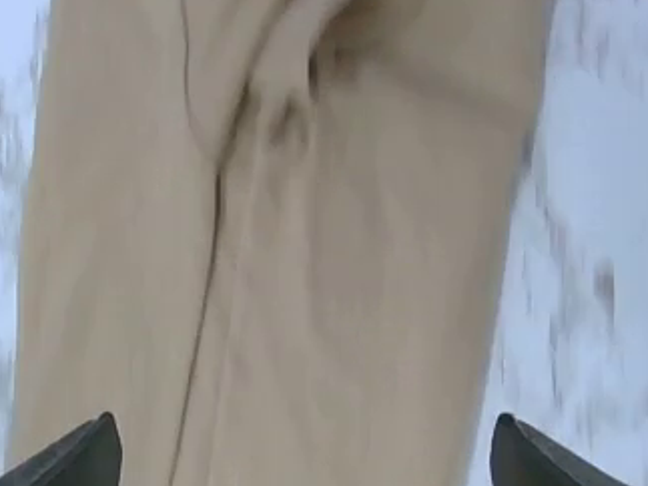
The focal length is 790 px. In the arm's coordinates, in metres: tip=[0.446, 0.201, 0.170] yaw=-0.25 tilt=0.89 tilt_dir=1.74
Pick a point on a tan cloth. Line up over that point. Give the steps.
Tan cloth: pixel (291, 87)
Spot straight below the gripper: (497, 355)
Error right in the image ≈ -0.082 m
Error up in the image ≈ 0.104 m
Image right, in the arm's axes = (cos(yaw), sin(yaw)) = (cos(-0.25), sin(-0.25)) = (0.969, -0.247)
Image up, in the arm's axes = (-sin(yaw), cos(yaw)) = (0.247, 0.969)
Move = error right × image right + error up × image up = -0.082 × (0.969, -0.247) + 0.104 × (0.247, 0.969) = (-0.054, 0.121) m
Target = tip + move = (0.446, 0.201) + (-0.054, 0.121) = (0.392, 0.322) m
Length of the move = √((-0.054)² + 0.121²) = 0.133 m
Lined up before moving (within 0.02 m)? 0.133 ≥ 0.02, so no
